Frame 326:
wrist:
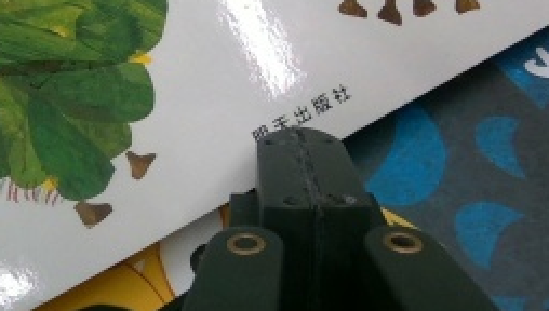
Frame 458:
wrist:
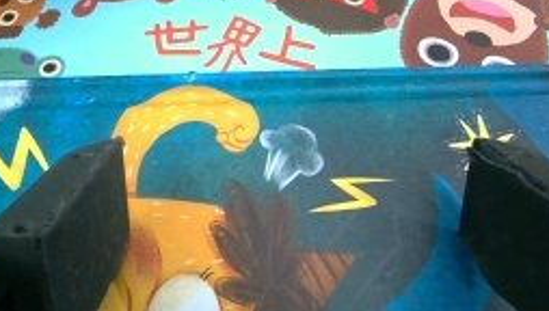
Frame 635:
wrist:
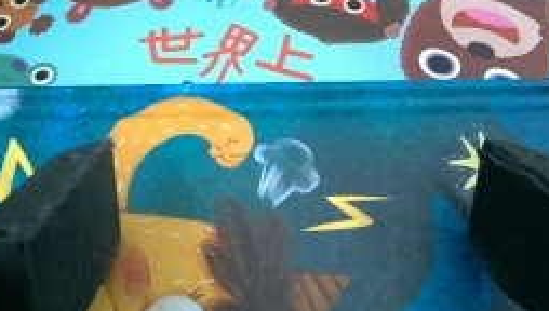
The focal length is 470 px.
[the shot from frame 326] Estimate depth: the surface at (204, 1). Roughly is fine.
Depth: 4 inches.

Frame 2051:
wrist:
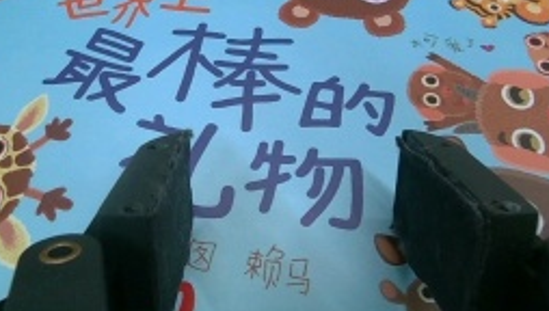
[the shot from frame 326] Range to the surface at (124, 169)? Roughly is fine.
Approximately 3 inches.

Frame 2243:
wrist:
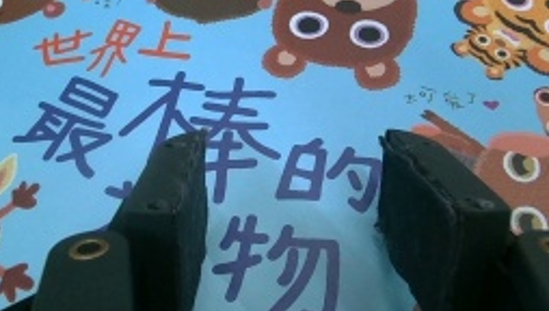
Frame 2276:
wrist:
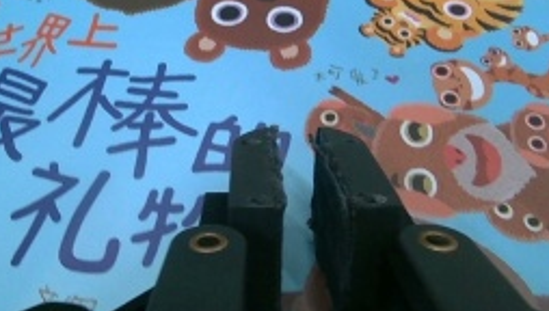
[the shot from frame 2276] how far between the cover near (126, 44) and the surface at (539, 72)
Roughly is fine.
About 5 inches, straight-line.

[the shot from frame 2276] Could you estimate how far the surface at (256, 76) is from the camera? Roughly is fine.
Roughly 5 inches from the viewpoint.

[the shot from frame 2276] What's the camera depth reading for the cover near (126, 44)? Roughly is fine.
It's roughly 6 inches from the lens.

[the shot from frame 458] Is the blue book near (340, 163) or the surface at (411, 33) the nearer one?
The blue book near (340, 163) is nearer.

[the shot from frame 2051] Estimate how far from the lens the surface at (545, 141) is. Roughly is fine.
I'd estimate 5 inches.

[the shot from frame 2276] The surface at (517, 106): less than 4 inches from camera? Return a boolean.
false

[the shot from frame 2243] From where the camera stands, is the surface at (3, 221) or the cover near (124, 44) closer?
The nearer one is the surface at (3, 221).

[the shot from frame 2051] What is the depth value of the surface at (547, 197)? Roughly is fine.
Looks like 4 inches.

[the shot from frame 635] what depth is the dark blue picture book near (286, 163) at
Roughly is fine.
4 inches, roughly.

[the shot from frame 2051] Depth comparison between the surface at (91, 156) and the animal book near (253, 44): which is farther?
The animal book near (253, 44) lies farther out.

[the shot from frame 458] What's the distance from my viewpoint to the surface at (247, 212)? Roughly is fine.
The depth is 4 inches.

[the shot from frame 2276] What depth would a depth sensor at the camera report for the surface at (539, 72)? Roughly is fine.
Somewhere near 5 inches.

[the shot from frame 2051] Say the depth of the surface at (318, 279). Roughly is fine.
It's 4 inches away.

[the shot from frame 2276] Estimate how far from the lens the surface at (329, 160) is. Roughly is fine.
The depth is 3 inches.

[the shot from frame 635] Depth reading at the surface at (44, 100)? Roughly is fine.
Around 5 inches.

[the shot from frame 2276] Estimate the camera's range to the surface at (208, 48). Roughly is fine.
6 inches from the camera.

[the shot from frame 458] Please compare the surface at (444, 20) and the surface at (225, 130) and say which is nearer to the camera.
The closer one is the surface at (225, 130).

